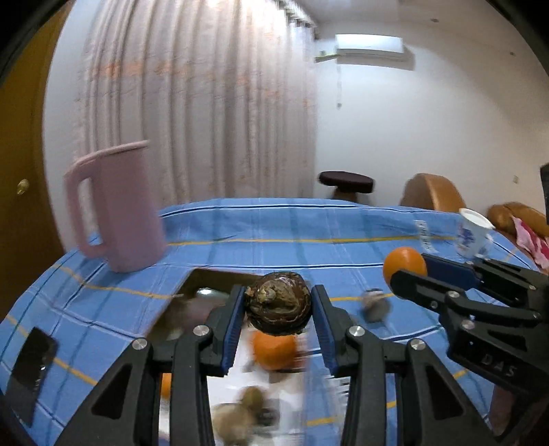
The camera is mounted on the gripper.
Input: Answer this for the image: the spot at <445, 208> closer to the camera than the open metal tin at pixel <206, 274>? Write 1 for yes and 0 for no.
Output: 0
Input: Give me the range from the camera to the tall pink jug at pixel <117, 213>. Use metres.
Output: about 0.266 meters
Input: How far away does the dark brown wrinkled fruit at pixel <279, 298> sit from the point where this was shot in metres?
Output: about 0.108 meters
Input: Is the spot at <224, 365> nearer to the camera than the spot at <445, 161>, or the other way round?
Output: the spot at <224, 365>
